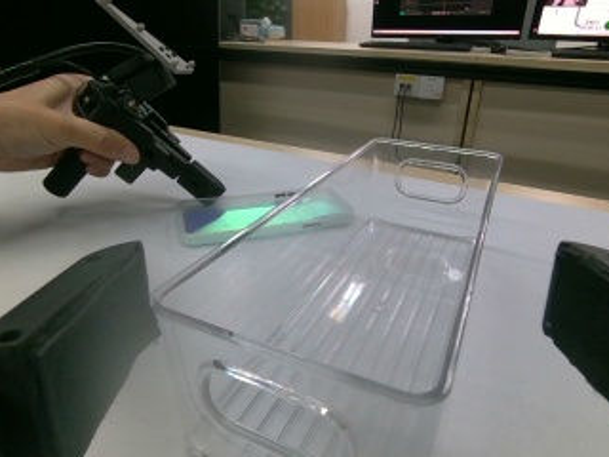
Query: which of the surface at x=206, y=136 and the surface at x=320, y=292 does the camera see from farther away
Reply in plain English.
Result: Of the surface at x=206, y=136 and the surface at x=320, y=292, the camera is farther from the surface at x=206, y=136.
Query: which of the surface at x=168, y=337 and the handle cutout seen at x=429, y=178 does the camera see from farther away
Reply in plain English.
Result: Of the surface at x=168, y=337 and the handle cutout seen at x=429, y=178, the camera is farther from the handle cutout seen at x=429, y=178.
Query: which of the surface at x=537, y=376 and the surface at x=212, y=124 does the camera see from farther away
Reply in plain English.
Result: Of the surface at x=537, y=376 and the surface at x=212, y=124, the camera is farther from the surface at x=212, y=124.
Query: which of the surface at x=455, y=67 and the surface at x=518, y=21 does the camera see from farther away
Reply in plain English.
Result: Of the surface at x=455, y=67 and the surface at x=518, y=21, the camera is farther from the surface at x=518, y=21.
